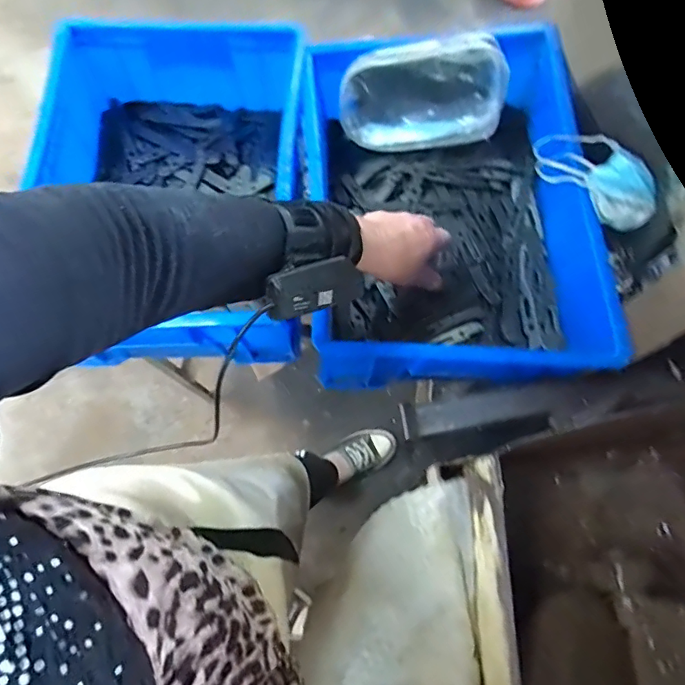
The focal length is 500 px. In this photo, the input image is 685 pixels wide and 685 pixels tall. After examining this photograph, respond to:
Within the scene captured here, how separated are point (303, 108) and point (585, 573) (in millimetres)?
570

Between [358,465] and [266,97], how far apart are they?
2.543 feet

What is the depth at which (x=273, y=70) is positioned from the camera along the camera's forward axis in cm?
66.6

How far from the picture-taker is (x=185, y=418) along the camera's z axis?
124.2cm

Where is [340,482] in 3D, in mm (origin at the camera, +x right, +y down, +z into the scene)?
(-4, 315, 1119)

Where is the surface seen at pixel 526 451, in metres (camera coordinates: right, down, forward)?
(0.204, 0.121, 0.550)

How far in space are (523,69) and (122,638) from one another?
0.682 meters

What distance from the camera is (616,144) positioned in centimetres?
49.3

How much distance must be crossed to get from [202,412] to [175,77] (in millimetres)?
782

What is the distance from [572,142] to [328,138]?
1.106 feet

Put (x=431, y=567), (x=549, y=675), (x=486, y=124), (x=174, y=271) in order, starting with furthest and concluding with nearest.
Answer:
(x=486, y=124), (x=431, y=567), (x=549, y=675), (x=174, y=271)

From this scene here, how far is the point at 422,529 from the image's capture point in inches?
17.59

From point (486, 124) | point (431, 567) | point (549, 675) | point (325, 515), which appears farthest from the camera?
point (325, 515)

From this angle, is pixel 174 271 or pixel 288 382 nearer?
pixel 174 271

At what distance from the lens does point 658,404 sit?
481mm

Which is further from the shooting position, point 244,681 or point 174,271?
point 174,271

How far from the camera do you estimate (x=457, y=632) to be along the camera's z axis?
42.0 cm

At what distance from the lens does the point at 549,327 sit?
56.7cm

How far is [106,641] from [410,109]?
63.0 cm

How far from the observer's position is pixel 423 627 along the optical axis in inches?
17.42

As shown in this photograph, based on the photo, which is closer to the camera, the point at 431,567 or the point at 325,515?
the point at 431,567

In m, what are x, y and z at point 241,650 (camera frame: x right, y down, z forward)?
(-0.039, 0.120, 0.194)

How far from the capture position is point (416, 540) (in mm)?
450
